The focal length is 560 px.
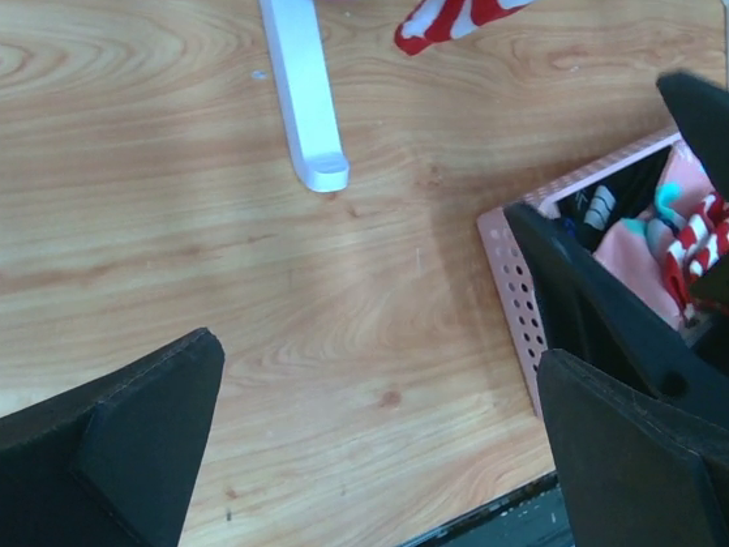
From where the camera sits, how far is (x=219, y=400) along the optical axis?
0.37 metres

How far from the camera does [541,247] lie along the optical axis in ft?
0.64

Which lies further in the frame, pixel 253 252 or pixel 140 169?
pixel 253 252

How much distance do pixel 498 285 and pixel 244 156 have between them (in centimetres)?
22.3

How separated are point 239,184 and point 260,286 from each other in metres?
0.07

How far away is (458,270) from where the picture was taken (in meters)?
0.45

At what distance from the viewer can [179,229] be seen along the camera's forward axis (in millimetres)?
353

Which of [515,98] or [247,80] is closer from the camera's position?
[247,80]

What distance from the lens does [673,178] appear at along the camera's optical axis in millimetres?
473

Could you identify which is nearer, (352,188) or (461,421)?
(352,188)

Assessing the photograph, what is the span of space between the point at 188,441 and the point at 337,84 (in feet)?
1.05

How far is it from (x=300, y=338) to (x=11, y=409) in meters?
0.17

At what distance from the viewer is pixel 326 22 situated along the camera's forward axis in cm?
39.2

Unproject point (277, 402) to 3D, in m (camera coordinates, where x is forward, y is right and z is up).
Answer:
(0.384, -0.060, -0.088)

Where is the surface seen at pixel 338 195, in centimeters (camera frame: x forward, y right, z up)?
(40.0, -1.8, 5.5)

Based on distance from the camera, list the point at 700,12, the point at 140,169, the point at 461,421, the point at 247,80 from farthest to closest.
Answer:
the point at 700,12 → the point at 461,421 → the point at 247,80 → the point at 140,169

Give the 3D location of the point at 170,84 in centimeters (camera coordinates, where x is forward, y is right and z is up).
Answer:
(34.8, -11.9, 11.6)

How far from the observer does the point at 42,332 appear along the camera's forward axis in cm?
32.1

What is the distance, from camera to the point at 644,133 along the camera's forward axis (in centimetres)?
54.4

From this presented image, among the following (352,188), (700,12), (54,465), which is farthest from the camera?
(700,12)

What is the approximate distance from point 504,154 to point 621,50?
179 mm

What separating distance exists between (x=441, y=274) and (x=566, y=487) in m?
0.32

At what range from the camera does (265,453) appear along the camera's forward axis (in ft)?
1.25
